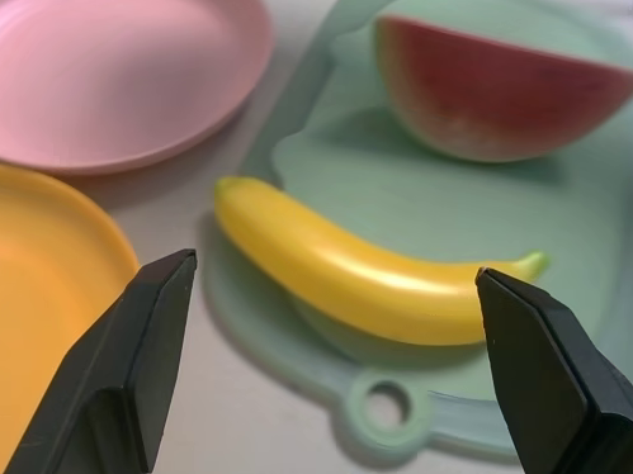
Suppose the camera sits at the origin with axes x right, y up, z backward. Where, in centimetres, is the watermelon? -> [9.1, 7.5, -24.5]
The camera defines the axes x right, y up, z backward. What's the position of the banana relative to it in centimetres? -> [3.9, -1.8, -20.1]
